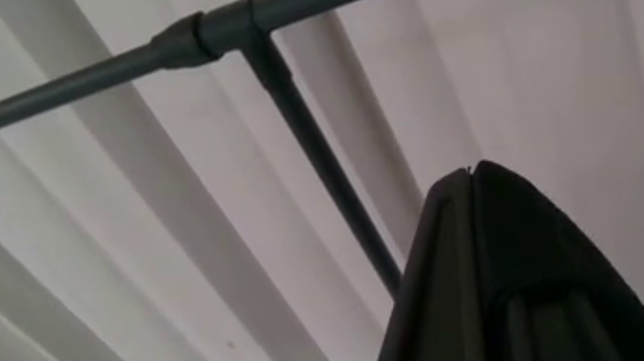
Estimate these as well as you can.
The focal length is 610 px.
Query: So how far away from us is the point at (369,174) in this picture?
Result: Roughly 3.4 ft
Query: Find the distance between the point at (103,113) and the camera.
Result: Roughly 3.5 ft
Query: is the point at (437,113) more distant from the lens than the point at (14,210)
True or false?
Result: False
